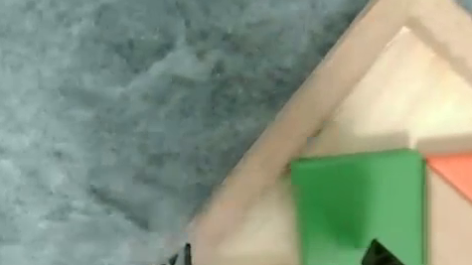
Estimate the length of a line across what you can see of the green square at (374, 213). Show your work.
True size ~ 3.4 cm
Opposite edges: (296, 221), (426, 209)
Apparent size = sqrt((426 - 296)**2 + (221 - 209)**2) = 131 px
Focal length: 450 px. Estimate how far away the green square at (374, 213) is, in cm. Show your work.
Distance = focal length * true size / apparent size = 450 * 3.4 / 131 = 11.7 cm
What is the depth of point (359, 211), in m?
0.120
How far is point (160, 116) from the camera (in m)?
0.107
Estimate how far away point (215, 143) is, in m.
0.110
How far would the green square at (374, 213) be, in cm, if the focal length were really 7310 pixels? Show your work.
Distance = focal length * true size / apparent size = 7310 * 3.4 / 131 = 189.7 cm
